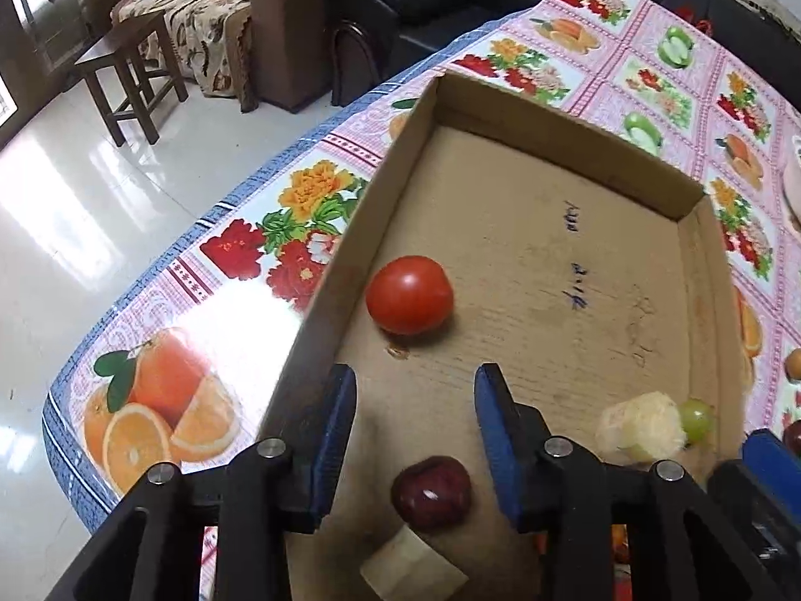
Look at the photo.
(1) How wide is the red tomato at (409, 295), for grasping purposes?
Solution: Around 3.4 cm.
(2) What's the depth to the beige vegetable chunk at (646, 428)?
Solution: Around 12.7 cm.
